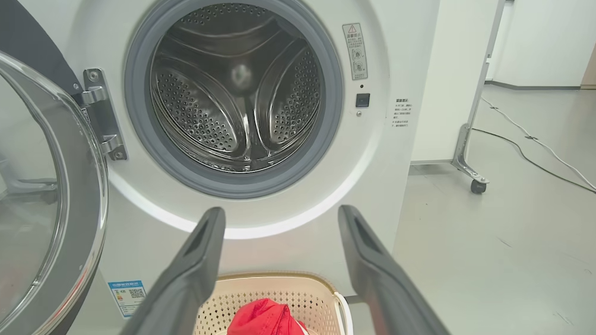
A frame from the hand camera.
What is the distance between the camera and the point at <140, 265> (centimeters)? Return JSON.
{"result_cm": 51.2}

From where this photo was taken, how far away is the point at <171, 140> (centimeters)? Return JSON.
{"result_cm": 47.2}

Find the distance between the point at <463, 54> and the camera. Answer in centimeters. Return JSON.
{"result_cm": 109.2}

Along the viewing direction, how far away is the point at <257, 306> (centimeters)? Return JSON.
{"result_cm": 51.6}

dist the point at <171, 140> to the point at <46, 87> (centimeters)? Return JSON.
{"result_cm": 22.0}

